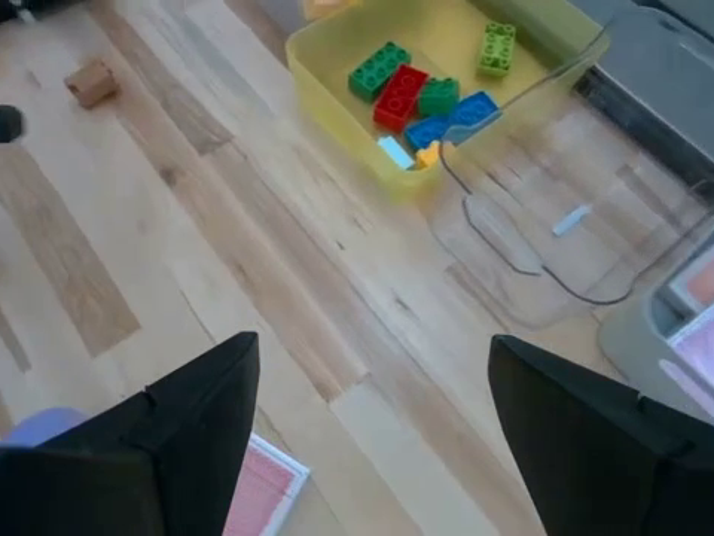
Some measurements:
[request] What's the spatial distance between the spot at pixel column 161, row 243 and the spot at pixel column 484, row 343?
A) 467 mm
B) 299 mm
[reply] B
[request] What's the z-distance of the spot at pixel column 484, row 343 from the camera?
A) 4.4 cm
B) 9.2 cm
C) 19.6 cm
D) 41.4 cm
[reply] D
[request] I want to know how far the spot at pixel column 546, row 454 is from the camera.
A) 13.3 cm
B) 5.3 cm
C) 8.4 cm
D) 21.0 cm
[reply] C
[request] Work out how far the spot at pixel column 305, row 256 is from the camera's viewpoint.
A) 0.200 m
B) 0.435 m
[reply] B
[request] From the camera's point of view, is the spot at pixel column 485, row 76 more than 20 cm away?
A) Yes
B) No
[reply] A
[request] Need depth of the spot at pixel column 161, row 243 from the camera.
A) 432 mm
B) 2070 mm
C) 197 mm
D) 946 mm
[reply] A
